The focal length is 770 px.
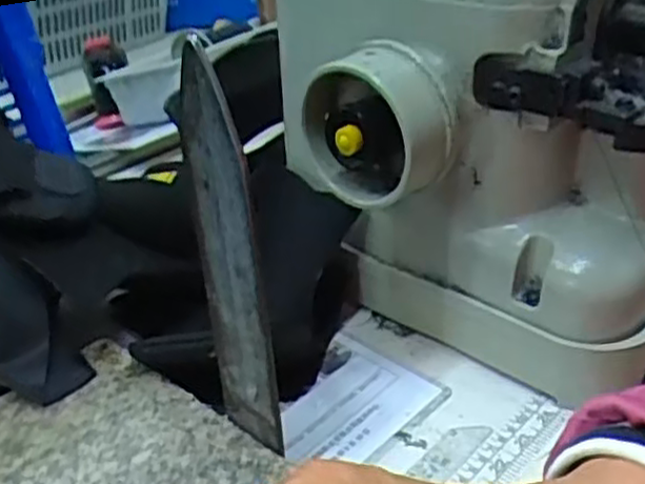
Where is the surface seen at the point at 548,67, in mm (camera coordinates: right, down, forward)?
(120, -92, 406)

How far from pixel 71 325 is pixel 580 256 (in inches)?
14.61

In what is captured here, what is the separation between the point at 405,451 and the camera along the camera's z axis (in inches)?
17.42

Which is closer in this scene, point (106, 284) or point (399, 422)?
point (399, 422)

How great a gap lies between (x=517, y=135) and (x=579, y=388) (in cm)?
15.5

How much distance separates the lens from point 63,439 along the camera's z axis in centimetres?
41.8

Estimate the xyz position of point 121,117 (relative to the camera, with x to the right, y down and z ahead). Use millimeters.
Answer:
(-228, -142, 878)

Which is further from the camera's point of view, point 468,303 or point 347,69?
point 468,303

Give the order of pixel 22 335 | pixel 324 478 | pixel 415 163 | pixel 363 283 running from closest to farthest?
1. pixel 324 478
2. pixel 415 163
3. pixel 22 335
4. pixel 363 283

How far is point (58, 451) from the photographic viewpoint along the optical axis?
0.412m

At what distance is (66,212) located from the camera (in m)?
0.471

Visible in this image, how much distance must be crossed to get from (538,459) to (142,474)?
0.718ft

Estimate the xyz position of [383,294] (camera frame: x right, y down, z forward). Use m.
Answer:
(0.043, 0.036, 0.536)

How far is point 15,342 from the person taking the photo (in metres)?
0.452

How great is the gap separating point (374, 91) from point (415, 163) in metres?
0.042

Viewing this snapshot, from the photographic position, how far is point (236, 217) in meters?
0.342

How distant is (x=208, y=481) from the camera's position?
39.1cm

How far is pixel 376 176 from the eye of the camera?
0.432 metres

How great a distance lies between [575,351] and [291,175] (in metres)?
0.224

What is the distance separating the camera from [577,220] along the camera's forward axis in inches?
17.96

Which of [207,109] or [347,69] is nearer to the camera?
[207,109]

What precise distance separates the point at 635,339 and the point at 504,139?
141 millimetres

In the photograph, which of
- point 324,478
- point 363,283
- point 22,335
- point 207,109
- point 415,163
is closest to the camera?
point 324,478
